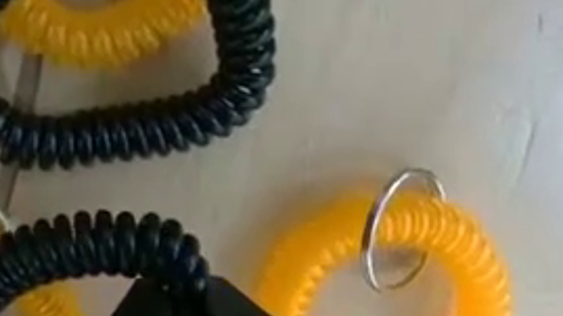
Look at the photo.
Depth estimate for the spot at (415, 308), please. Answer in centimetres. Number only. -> 14.3
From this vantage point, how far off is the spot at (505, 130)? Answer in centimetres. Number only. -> 14.2
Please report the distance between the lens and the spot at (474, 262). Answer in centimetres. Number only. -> 13.5
